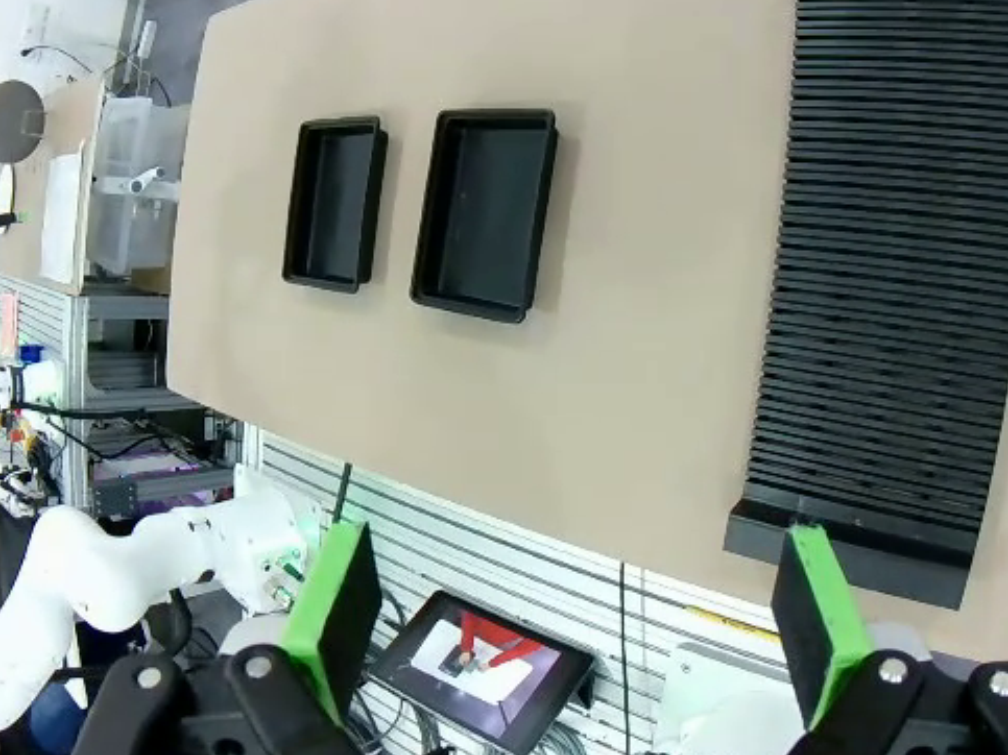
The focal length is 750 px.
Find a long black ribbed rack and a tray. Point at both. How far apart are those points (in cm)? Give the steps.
Long black ribbed rack: pixel (906, 186), depth ~ 47.0 cm
Tray: pixel (493, 155), depth ~ 69.7 cm
Difference across the image ~ 31.2 cm
Depth difference = 69.7 - 47.0 = 22.7 cm
Distance = sqrt(difference across the image**2 + depth difference**2) = sqrt(31.2**2 + 22.7**2) = 38.6 cm
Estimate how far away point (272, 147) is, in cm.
90.4
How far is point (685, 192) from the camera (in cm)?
59.0
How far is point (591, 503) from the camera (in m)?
0.64
